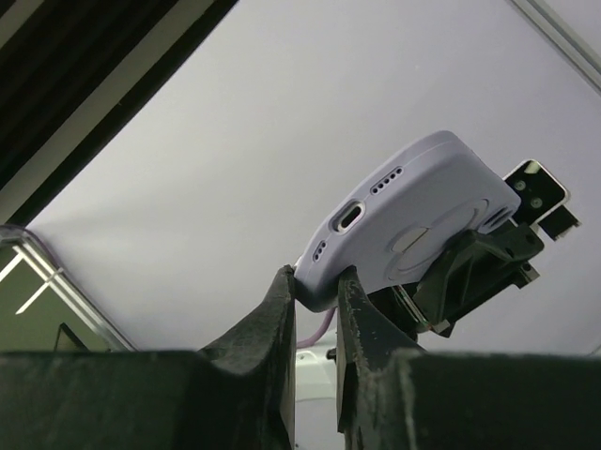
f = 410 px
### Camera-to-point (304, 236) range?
About 802mm

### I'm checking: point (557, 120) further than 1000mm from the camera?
No

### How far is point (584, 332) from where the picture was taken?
About 741mm

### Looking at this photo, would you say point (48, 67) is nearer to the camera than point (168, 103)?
No

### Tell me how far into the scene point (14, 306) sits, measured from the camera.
About 2678mm

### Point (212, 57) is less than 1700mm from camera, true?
Yes

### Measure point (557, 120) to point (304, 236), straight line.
About 523mm

